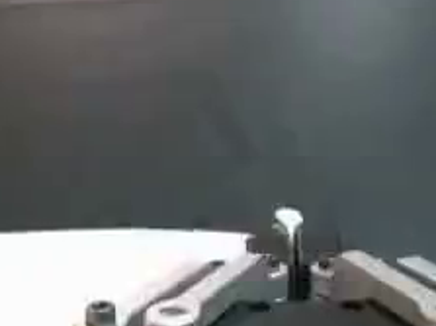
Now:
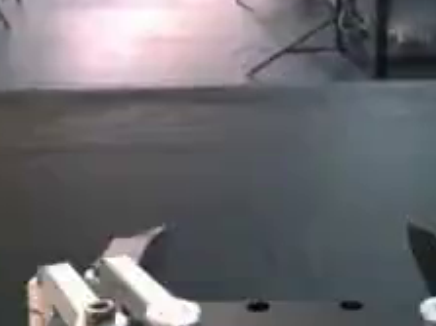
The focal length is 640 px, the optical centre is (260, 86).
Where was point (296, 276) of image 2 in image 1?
[277, 173]
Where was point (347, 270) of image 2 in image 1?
[353, 161]
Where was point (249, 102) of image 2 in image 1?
out of view
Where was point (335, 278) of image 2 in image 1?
[336, 173]
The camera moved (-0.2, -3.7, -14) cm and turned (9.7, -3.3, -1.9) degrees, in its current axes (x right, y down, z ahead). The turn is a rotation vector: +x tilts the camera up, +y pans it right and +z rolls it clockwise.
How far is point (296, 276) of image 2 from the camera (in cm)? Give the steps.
In image 1: (277, 173)
Lens distortion: small
Without the rotation = (277, 173) rotated by (-9.7, 3.3, 1.9) degrees = (311, 289)
Parallax in x = 311 - 296 = 15 px
Pixels from centre = 311 - 260 = 51 px
Depth = (focal length * move right - pixels from centre * move ahead) / parallax = (640 * (-0.2) - 51 * (-14)) / 15 = (-128 - (-714)) / 15 = 586 / 15 = 39.1 cm
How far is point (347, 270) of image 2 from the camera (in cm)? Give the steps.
In image 1: (353, 161)
Lens distortion: small
Without the rotation = (353, 161) rotated by (-9.7, 3.3, 1.9) degrees = (391, 279)
Parallax in x = 391 - 347 = 44 px
Pixels from centre = 391 - 260 = 131 px
Depth = (focal length * move right - pixels from centre * move ahead) / parallax = (640 * (-0.2) - 131 * (-14)) / 44 = (-128 - (-1834)) / 44 = 1706 / 44 = 38.8 cm
